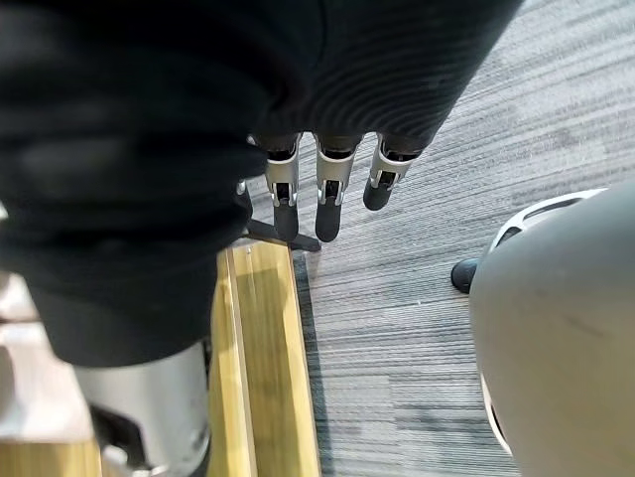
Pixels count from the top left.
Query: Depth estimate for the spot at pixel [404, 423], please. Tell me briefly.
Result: Maybe 53.8cm.
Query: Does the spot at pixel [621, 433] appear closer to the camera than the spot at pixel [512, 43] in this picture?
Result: yes
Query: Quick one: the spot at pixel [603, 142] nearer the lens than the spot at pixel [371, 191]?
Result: no
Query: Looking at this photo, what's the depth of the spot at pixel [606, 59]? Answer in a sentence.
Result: I'd say 43.9cm.
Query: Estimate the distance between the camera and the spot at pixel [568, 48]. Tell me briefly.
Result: Somewhere near 46.2cm.
